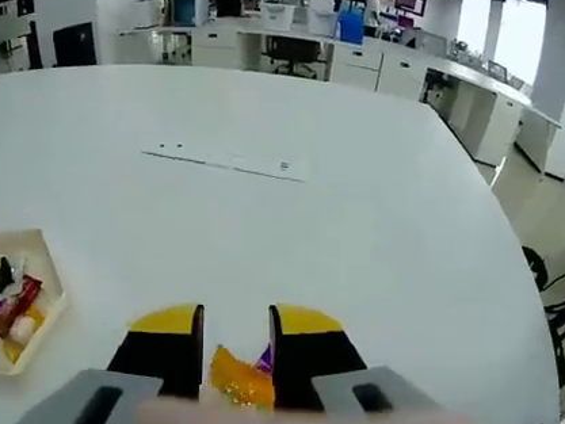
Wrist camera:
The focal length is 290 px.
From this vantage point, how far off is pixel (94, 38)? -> approx. 196.3 cm
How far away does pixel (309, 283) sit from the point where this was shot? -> approx. 32.2 cm
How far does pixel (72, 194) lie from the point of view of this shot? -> approx. 36.5 cm
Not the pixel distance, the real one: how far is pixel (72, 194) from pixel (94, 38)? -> approx. 272.9 cm
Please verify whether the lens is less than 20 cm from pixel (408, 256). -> no
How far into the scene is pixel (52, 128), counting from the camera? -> approx. 51.1 cm
